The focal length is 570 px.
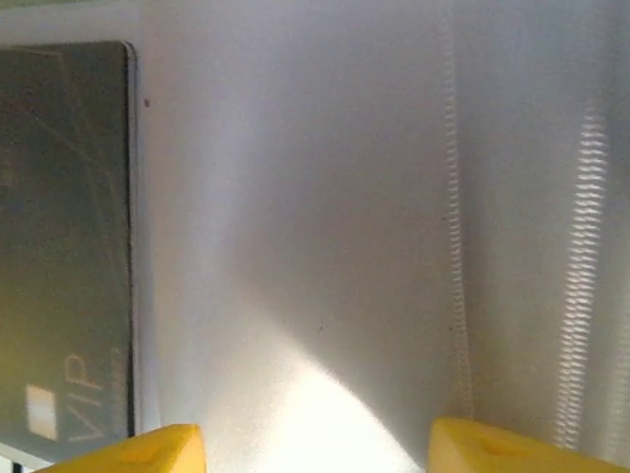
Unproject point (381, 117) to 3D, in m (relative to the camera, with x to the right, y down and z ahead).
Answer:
(0.010, -0.017, 0.083)

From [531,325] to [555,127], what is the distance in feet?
0.092

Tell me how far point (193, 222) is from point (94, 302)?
30 millimetres

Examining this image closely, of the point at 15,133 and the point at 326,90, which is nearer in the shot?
the point at 326,90

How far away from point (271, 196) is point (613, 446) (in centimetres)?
6.2

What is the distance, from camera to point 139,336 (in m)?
0.106

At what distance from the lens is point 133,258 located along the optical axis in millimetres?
104

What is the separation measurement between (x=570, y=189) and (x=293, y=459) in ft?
0.205

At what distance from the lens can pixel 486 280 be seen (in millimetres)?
83

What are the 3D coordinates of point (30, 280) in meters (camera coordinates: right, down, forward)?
(-0.059, 0.009, 0.115)

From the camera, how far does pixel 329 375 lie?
0.093 m

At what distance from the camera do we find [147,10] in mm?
95

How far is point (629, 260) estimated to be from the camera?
0.075 meters

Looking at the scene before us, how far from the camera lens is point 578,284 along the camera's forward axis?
7.9 cm

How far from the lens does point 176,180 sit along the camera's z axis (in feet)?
0.316

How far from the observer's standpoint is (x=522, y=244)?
80mm

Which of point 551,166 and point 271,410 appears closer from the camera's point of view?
point 551,166

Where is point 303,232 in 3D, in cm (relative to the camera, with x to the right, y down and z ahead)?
(-0.2, -0.1, 9.0)

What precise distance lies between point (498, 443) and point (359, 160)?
0.147 ft
